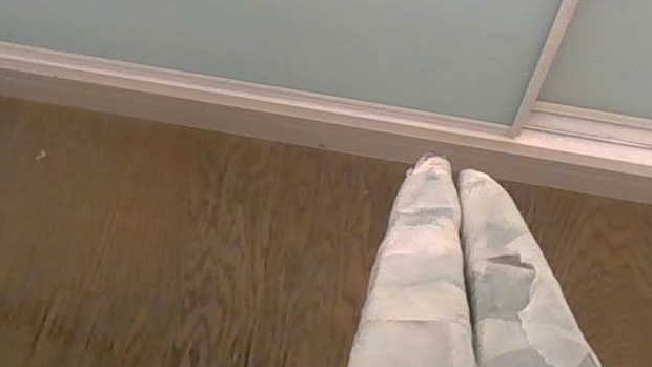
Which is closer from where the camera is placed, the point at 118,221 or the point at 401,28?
the point at 401,28

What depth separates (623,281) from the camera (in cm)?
76.3

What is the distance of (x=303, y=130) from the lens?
833mm

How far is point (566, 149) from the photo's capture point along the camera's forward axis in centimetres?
76.1

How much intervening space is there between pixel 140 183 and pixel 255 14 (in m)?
0.264

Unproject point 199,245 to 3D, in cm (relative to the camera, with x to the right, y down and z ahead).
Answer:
(-14.2, 7.3, 79.4)

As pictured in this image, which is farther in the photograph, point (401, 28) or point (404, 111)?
point (404, 111)

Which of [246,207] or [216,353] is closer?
[216,353]

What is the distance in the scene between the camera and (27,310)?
2.494ft

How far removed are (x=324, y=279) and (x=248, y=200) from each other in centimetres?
13.5

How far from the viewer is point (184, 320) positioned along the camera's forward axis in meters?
0.752

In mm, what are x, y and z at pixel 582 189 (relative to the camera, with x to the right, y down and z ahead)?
(317, 8, 814)

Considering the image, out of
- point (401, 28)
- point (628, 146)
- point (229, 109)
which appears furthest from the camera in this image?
point (229, 109)

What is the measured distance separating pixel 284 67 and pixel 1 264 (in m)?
0.384

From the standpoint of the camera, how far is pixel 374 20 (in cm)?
66.7

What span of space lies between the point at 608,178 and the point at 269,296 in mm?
421

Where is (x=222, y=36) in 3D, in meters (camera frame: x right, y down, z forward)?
(-0.106, -0.153, 0.738)

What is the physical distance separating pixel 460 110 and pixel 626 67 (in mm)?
185

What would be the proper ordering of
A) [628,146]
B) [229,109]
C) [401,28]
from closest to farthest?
[401,28]
[628,146]
[229,109]

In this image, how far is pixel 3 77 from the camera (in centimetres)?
86.9

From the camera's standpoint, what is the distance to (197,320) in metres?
0.751

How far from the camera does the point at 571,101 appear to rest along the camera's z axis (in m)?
0.707

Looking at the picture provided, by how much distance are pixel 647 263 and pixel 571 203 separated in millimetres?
114
